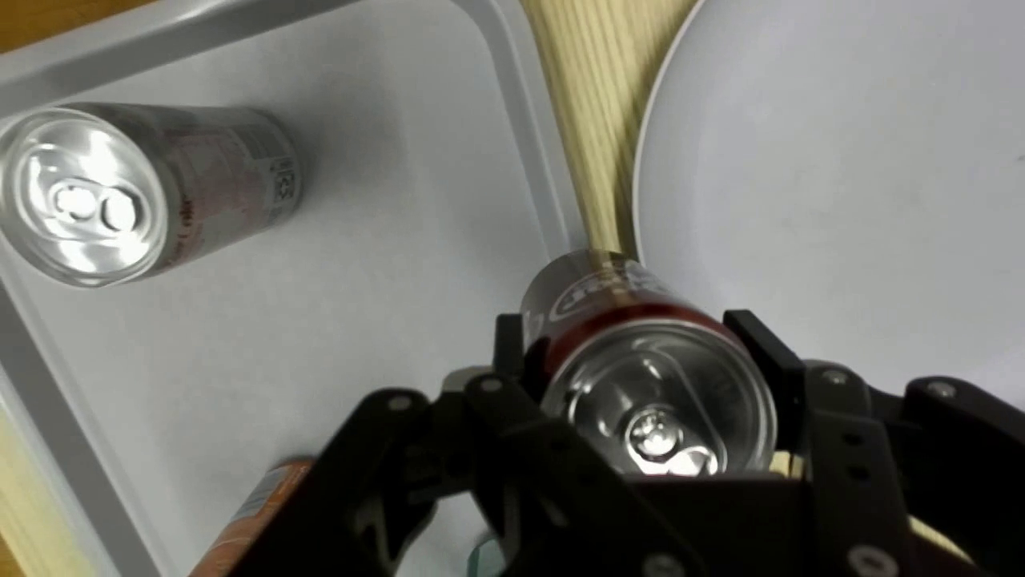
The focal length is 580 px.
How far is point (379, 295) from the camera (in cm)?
28.8
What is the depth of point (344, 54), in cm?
25.9
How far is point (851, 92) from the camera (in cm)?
25.7
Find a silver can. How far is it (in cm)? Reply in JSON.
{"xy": [222, 180], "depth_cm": 20.0}
